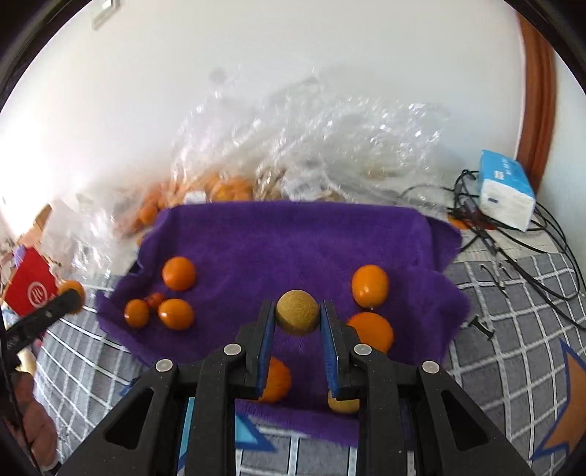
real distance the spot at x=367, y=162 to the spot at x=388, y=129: 0.062 m
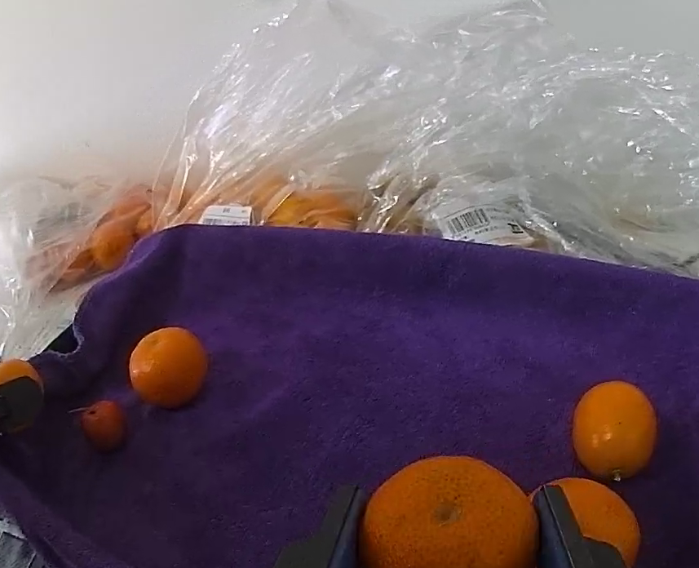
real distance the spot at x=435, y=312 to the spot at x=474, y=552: 0.174 m
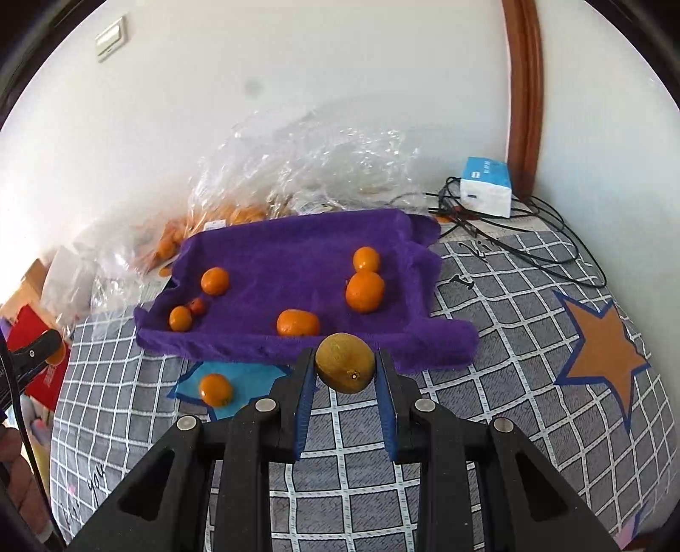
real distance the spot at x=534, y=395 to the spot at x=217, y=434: 0.231 m
